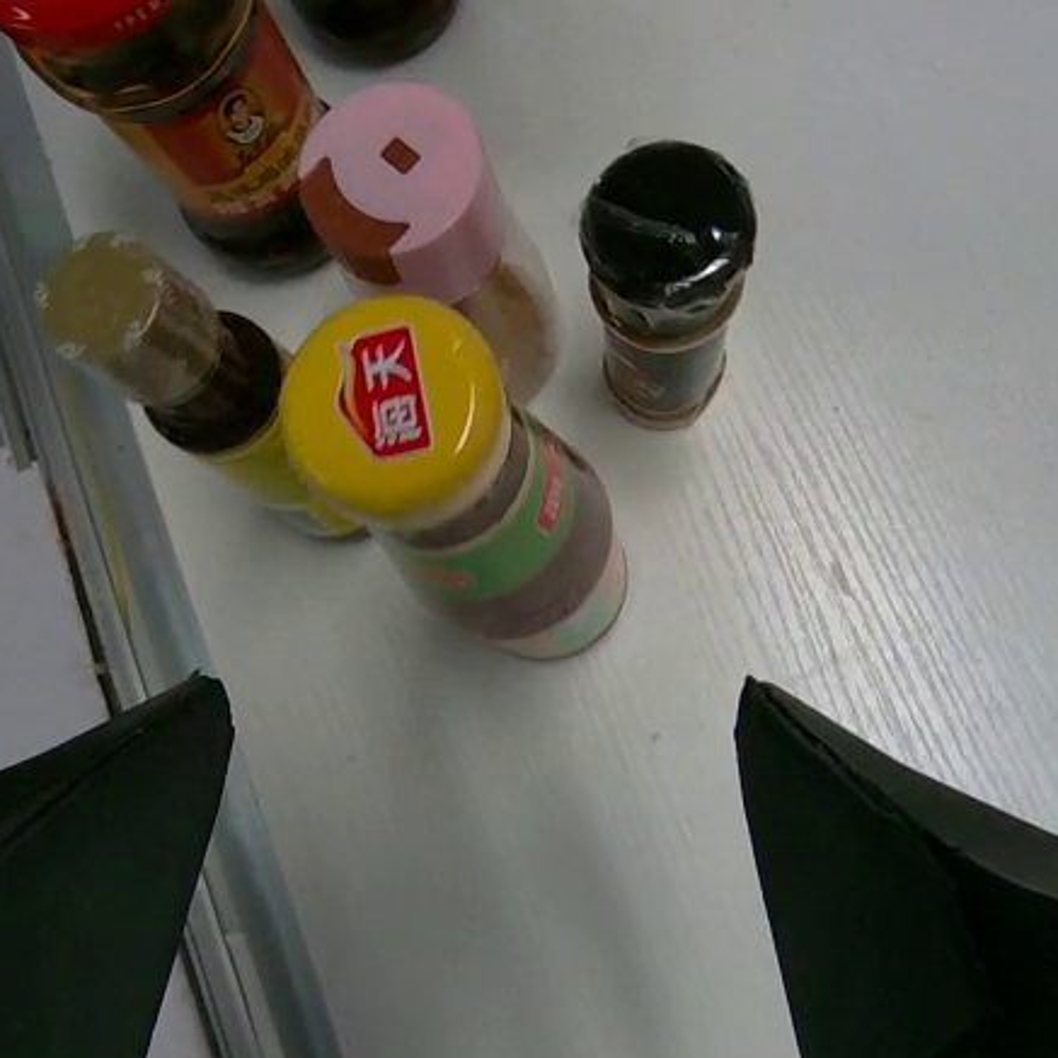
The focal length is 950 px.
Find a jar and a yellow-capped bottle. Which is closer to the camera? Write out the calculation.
Jar: pixel (490, 514), depth ≈ 15.7 cm
Yellow-capped bottle: pixel (119, 313), depth ≈ 18.5 cm
Compare the depths: 15.7 < 18.5
Answer: jar
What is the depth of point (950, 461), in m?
0.30
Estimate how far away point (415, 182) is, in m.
0.23
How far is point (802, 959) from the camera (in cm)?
11.5
